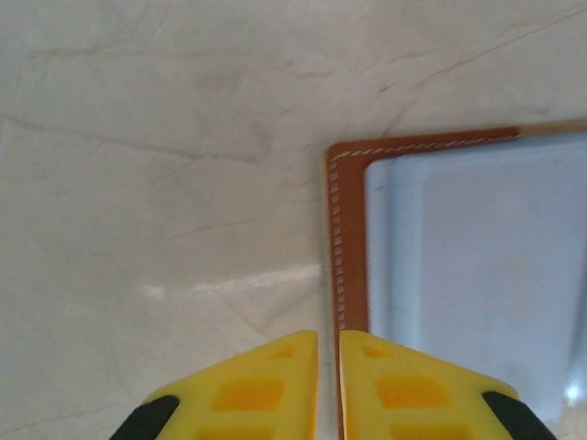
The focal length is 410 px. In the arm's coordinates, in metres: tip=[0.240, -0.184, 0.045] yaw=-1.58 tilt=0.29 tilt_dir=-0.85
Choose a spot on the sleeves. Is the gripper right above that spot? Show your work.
Sleeves: at (487, 259)
Spot straight below the gripper: (306, 291)
Gap right in the image ≈ 0.051 m
Gap up in the image ≈ 0.009 m
Image right, in the arm's axes = (cos(yaw), sin(yaw)) = (cos(-1.58), sin(-1.58)) = (-0.009, -1.000)
Image up, in the arm's axes = (-sin(yaw), cos(yaw)) = (1.000, -0.009)
Move = gap right · image right + gap up · image up = 0.051 · (-0.009, -1.000) + 0.009 · (1.000, -0.009) = (0.009, -0.051) m
Goal = tip + move = (0.240, -0.184) + (0.009, -0.051) = (0.249, -0.235) m
Distance to move = √(0.009² + (-0.051)²) = 0.052 m
Lined up (within 0.02 m)? 0.052 ≥ 0.02, so no
